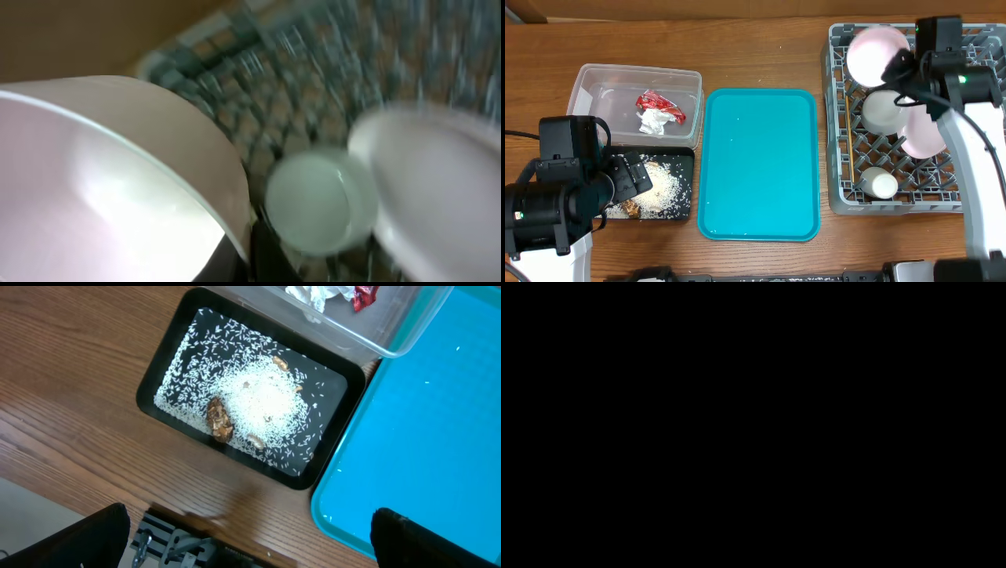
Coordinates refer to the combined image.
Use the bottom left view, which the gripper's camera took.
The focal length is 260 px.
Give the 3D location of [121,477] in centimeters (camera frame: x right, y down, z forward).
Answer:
(-19.8, 7.6, 38.7)

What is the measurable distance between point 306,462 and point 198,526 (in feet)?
0.62

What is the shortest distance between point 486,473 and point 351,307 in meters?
0.31

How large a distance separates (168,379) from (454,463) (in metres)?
0.44

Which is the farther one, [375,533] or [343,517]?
[343,517]

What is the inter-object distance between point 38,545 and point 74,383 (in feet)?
1.32

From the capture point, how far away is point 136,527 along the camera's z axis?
38.8cm

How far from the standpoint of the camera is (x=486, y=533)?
37.2 cm

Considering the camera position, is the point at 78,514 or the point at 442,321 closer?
the point at 442,321

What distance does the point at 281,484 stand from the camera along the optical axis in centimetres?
37.9

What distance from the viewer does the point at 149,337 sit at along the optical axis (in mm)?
379

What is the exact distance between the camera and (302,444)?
376mm

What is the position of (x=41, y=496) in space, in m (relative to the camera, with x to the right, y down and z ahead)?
(-0.327, 0.107, 0.393)

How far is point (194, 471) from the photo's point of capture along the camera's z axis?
383 mm

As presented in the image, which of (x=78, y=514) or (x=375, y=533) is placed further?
(x=78, y=514)

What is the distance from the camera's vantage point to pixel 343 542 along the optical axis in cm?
37.0

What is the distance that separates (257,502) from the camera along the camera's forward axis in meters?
0.38
